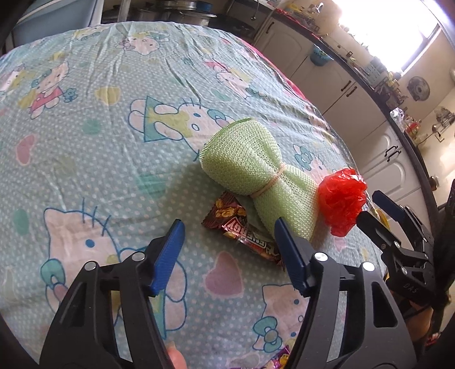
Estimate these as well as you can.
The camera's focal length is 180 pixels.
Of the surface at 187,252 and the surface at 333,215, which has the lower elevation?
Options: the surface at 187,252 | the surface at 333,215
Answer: the surface at 187,252
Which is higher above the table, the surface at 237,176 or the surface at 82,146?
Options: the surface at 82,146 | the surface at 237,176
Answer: the surface at 237,176
